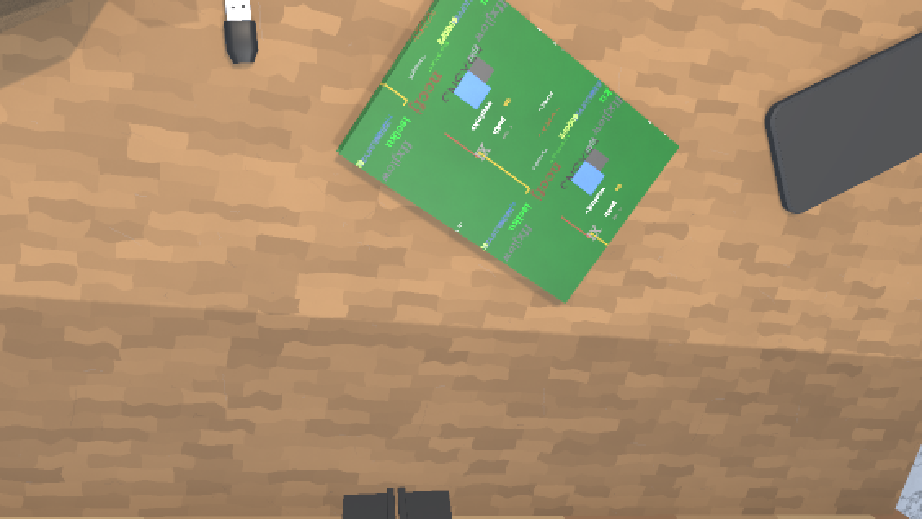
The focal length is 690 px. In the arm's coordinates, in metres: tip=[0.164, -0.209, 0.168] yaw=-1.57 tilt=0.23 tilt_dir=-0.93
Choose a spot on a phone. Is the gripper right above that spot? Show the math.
Phone: pixel (847, 126)
Going straight down, the gripper lands at: (300, 226)
Error right in the image ≈ 0.351 m
Error up in the image ≈ 0.038 m
Image right, in the arm's axes = (cos(yaw), sin(yaw)) = (cos(-1.57), sin(-1.57)) = (0.001, -1.000)
Image up, in the arm's axes = (-sin(yaw), cos(yaw)) = (1.000, 0.001)
Move = error right × image right + error up × image up = 0.351 × (0.001, -1.000) + 0.038 × (1.000, 0.001) = (0.038, -0.351) m
Goal = tip + move = (0.164, -0.209) + (0.038, -0.351) = (0.202, -0.560) m
Distance to move = √(0.038² + (-0.351)²) = 0.353 m
Lined up (within 0.02 m)? 0.353 ≥ 0.02, so no
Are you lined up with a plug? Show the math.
Plug: pixel (240, 30)
Going straight down, the gripper lands at: (300, 226)
Error right in the image ≈ -0.023 m
Error up in the image ≈ 0.106 m
Image right, in the arm's axes = (cos(yaw), sin(yaw)) = (cos(-1.57), sin(-1.57)) = (0.001, -1.000)
Image up, in the arm's axes = (-sin(yaw), cos(yaw)) = (1.000, 0.001)
Move = error right × image right + error up × image up = -0.023 × (0.001, -1.000) + 0.106 × (1.000, 0.001) = (0.106, 0.023) m
Goal = tip + move = (0.164, -0.209) + (0.106, 0.023) = (0.270, -0.186) m
Distance to move = √(0.106² + 0.023²) = 0.108 m
Lined up (within 0.02 m)? 0.108 ≥ 0.02, so no
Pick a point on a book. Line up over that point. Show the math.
Book: pixel (508, 139)
Going straight down, the gripper lands at: (300, 226)
Error right in the image ≈ 0.120 m
Error up in the image ≈ 0.044 m
Image right, in the arm's axes = (cos(yaw), sin(yaw)) = (cos(-1.57), sin(-1.57)) = (0.001, -1.000)
Image up, in the arm's axes = (-sin(yaw), cos(yaw)) = (1.000, 0.001)
Move = error right × image right + error up × image up = 0.120 × (0.001, -1.000) + 0.044 × (1.000, 0.001) = (0.044, -0.120) m
Goal = tip + move = (0.164, -0.209) + (0.044, -0.120) = (0.208, -0.329) m
Distance to move = √(0.044² + (-0.120)²) = 0.128 m
Lined up before moving (within 0.02 m)? 0.128 ≥ 0.02, so no
